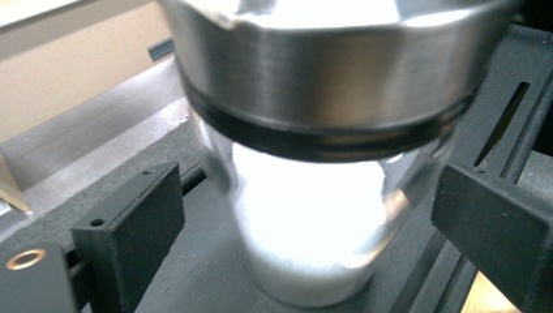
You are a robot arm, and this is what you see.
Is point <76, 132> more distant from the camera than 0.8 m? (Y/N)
Y
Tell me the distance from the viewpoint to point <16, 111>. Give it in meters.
approximately 1.04 m
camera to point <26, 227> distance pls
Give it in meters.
approximately 1.19 m
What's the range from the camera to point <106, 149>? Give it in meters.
approximately 1.43 m
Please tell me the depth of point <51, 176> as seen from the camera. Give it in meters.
approximately 1.33 m
